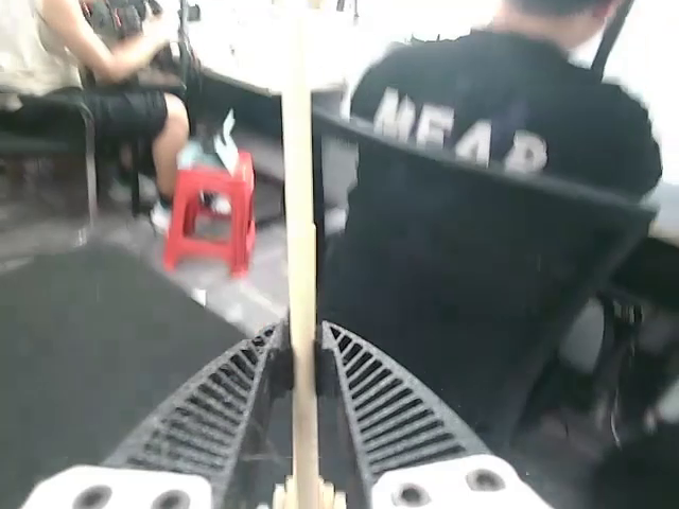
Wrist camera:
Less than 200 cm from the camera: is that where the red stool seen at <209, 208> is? yes
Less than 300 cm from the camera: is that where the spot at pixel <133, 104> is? yes
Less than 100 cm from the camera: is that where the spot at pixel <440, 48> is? yes
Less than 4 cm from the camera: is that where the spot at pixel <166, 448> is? no
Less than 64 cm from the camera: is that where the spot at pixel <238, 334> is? yes
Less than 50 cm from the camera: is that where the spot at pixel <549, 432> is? no
